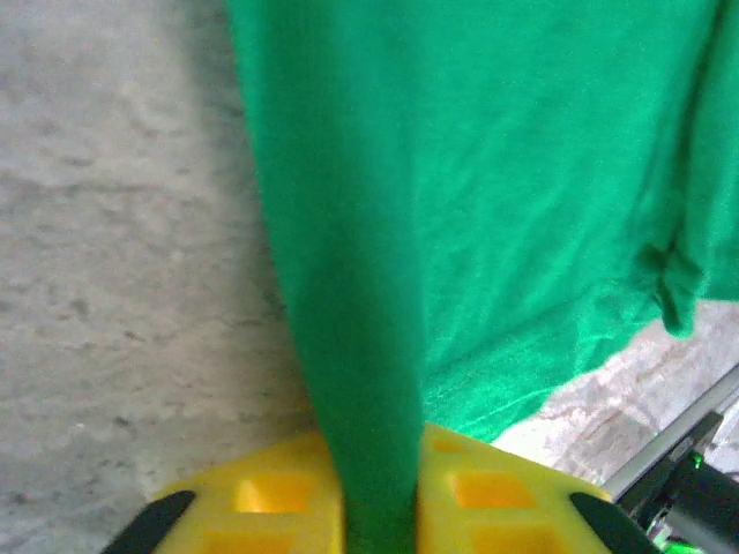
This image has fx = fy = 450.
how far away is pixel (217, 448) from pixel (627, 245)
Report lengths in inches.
5.6 inches.
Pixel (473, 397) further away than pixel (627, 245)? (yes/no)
No.
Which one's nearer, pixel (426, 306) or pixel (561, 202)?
Pixel (426, 306).
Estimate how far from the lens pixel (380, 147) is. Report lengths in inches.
2.7 inches.
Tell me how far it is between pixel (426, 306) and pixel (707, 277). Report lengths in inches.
5.4 inches.
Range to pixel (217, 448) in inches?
3.0 inches.
